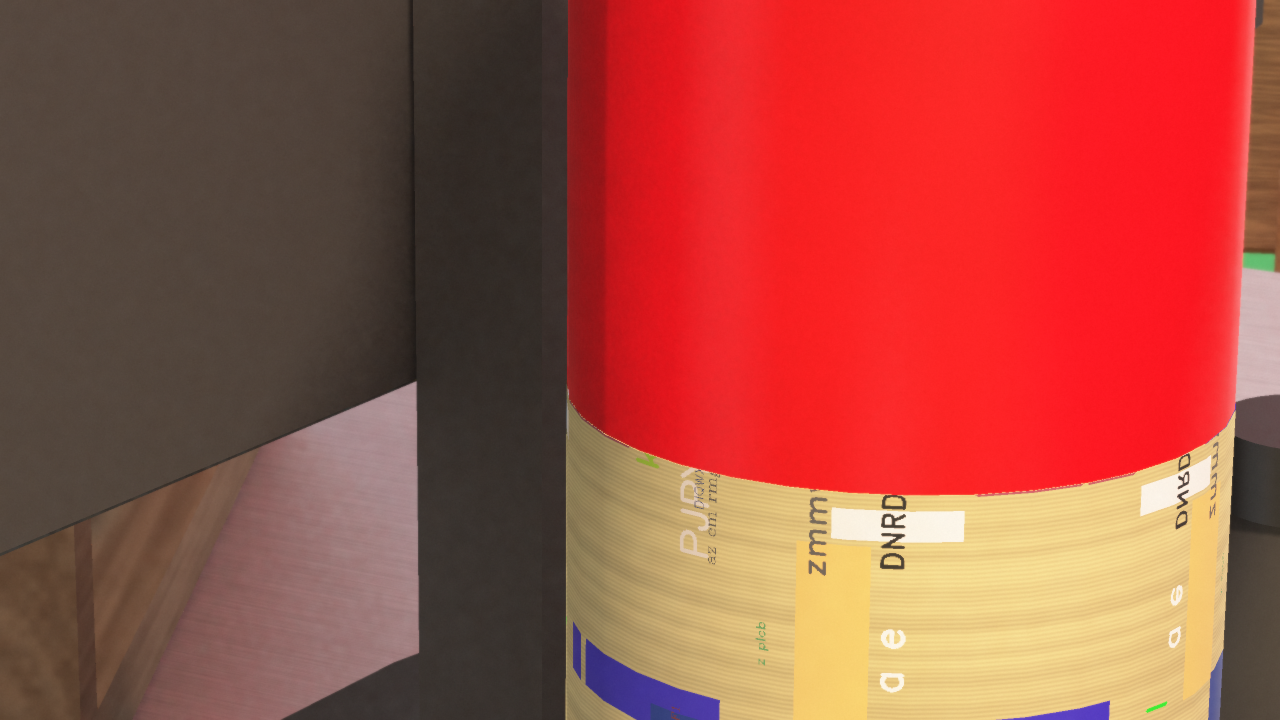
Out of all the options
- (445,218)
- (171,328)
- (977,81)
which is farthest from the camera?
(445,218)

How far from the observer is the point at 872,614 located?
1.694 ft

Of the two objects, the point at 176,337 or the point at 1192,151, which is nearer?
the point at 1192,151

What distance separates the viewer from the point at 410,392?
1060 millimetres

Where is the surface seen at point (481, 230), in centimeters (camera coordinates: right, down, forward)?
(-2.5, -2.1, 67.1)

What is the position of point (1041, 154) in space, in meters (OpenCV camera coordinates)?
(0.048, -0.025, 0.501)

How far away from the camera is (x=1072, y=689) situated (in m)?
0.52

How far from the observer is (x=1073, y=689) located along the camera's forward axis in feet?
1.72

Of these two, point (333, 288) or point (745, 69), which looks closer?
point (745, 69)

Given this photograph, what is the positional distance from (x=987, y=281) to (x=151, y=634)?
39.8 centimetres

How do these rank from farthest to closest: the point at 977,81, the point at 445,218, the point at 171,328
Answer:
the point at 445,218, the point at 171,328, the point at 977,81

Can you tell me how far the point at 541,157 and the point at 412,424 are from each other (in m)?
0.38

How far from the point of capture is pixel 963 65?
0.50 metres

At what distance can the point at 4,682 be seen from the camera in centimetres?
78.9

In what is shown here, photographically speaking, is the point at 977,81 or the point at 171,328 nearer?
the point at 977,81

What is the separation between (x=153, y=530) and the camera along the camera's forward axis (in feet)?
2.98

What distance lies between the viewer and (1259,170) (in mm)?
2546

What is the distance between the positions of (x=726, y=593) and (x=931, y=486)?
0.100ft

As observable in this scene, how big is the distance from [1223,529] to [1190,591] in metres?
0.01

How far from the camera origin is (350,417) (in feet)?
3.41

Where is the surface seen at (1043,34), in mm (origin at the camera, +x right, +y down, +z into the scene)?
(48, -39, 496)

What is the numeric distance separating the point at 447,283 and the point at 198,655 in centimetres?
22.8
